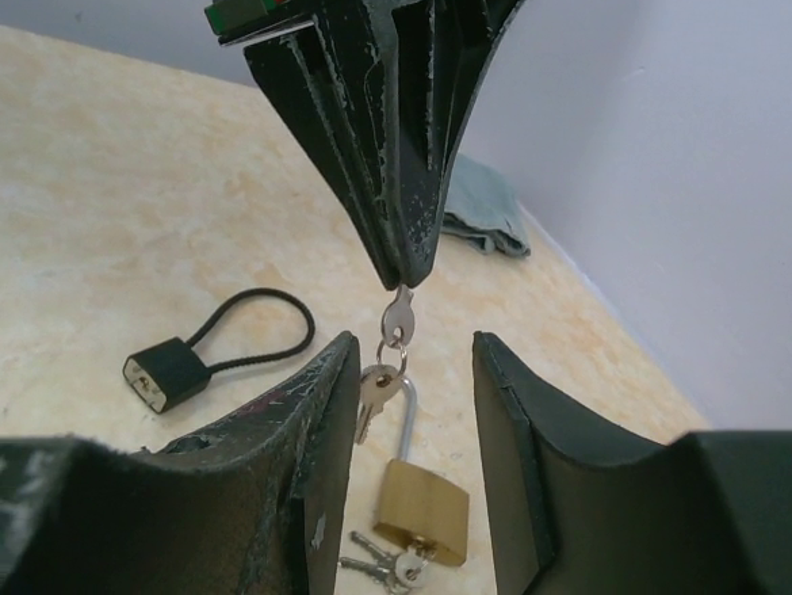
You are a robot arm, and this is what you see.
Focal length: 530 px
**Say the depth of the brass padlock @ (423, 513). In centimeters, please.**
Roughly 30.3 cm from the viewpoint.

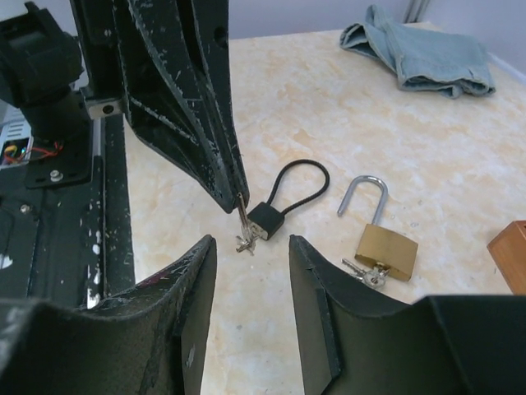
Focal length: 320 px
**Say the depth of the brass padlock @ (384, 247). In centimeters, please.**
Roughly 33.0 cm from the viewpoint.

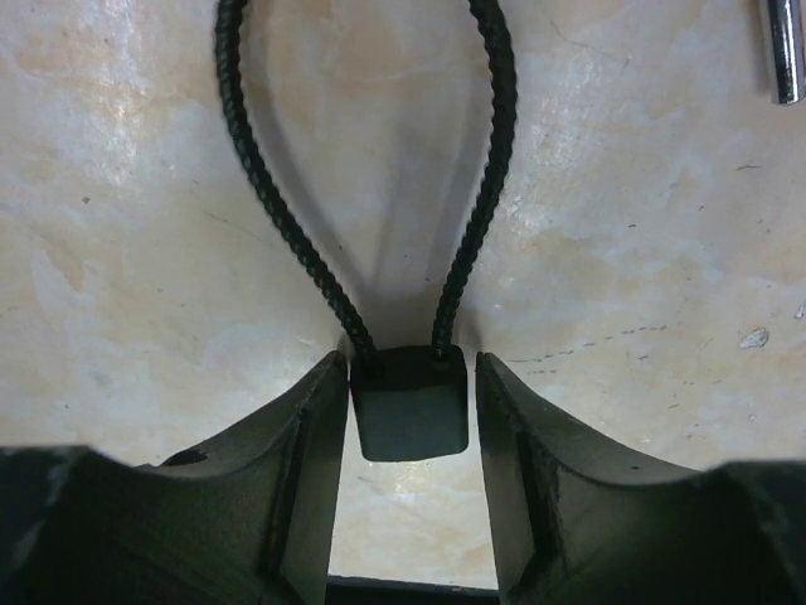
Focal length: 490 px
**Say the depth of the lock @ (409, 402). In centimeters, please.**
Roughly 13.8 cm from the viewpoint.

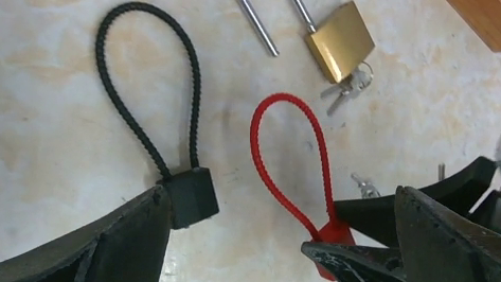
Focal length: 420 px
**Say the depth of the lock @ (192, 192). In centimeters, please.**
Roughly 25.7 cm from the viewpoint.

